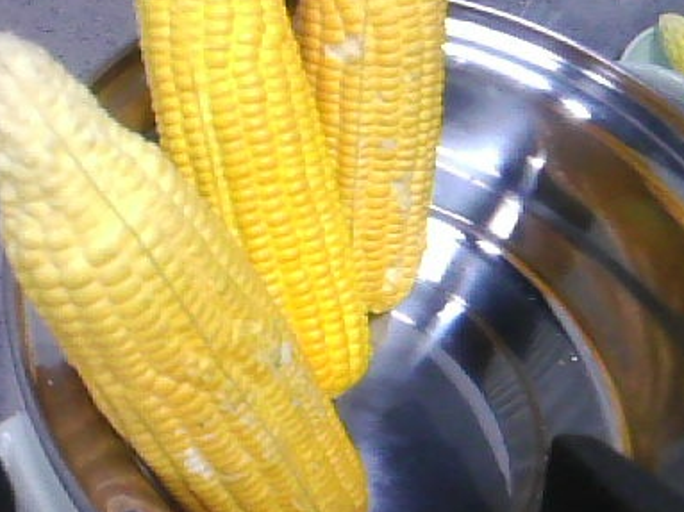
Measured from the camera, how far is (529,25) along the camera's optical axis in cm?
32.0

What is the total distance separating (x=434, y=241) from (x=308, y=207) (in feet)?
0.37

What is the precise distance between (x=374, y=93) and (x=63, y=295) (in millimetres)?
137

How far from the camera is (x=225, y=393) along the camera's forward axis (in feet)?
0.64

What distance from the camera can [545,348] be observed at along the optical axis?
1.155ft

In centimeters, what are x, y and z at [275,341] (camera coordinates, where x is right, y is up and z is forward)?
(-1.6, -2.0, 20.8)

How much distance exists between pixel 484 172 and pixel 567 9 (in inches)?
11.77

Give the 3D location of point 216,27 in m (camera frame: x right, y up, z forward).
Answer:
(-0.034, 0.063, 0.243)

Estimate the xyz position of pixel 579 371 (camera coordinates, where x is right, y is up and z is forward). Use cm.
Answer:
(8.9, -4.4, 34.2)

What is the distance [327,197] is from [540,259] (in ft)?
0.39

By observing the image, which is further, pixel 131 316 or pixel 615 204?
pixel 615 204

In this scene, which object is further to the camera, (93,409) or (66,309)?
(93,409)

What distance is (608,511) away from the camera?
98 millimetres

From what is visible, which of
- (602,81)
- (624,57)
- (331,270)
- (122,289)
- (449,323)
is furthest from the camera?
(624,57)

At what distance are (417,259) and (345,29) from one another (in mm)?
88

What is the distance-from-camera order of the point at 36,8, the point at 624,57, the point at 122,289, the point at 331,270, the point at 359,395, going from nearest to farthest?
the point at 122,289 < the point at 331,270 < the point at 359,395 < the point at 36,8 < the point at 624,57

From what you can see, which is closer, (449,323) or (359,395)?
(359,395)

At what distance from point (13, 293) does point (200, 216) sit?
0.207 ft

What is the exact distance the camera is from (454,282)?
36.6 centimetres

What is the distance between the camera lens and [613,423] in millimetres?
325

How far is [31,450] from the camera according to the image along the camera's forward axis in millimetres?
203

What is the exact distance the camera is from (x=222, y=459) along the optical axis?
0.675 ft

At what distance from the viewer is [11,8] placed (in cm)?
47.5
